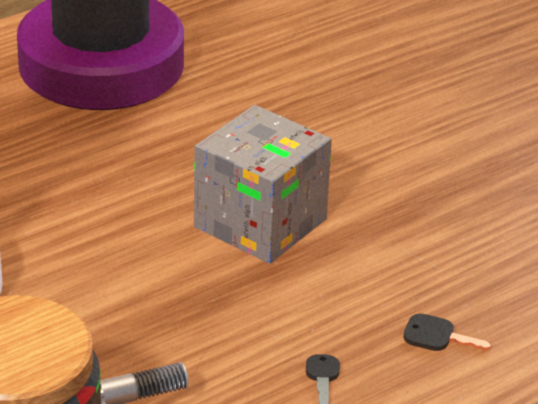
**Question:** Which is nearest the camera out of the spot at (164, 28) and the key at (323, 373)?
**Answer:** key at (323, 373)

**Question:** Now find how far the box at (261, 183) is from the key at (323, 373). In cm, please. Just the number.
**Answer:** 13

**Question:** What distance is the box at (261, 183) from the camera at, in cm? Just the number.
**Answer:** 112

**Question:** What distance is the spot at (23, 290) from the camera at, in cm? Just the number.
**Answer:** 112

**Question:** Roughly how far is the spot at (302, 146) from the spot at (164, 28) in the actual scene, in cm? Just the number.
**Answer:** 22

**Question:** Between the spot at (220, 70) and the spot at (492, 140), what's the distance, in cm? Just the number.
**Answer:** 21

